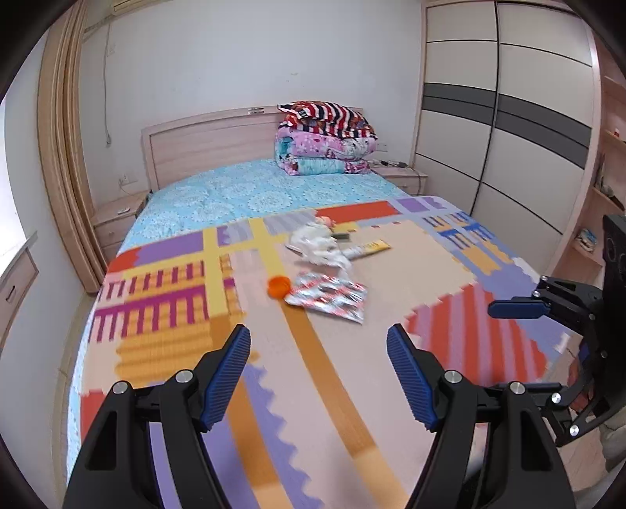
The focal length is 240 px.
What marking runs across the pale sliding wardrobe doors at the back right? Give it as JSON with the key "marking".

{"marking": "dark grey horizontal band"}

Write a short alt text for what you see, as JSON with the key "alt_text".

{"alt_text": "Robot grippers over a bed with small items on a colourful cover, in a bedroom with folded bedding and a wardrobe"}

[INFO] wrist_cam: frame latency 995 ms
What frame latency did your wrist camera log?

995 ms

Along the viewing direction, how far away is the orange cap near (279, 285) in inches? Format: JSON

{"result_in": 11.7}

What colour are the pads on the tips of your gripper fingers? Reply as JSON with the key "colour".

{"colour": "blue"}

